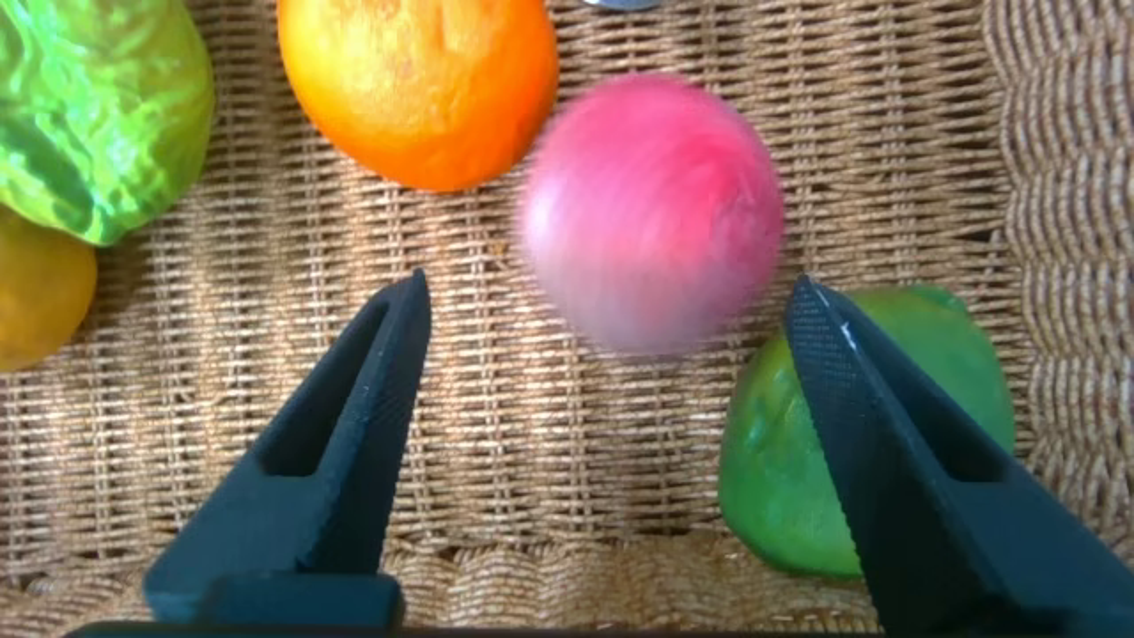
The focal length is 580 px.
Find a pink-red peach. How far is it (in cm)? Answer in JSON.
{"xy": [654, 210], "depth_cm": 13.5}
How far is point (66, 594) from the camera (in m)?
0.19
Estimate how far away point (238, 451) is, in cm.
20.3
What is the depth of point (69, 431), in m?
0.21
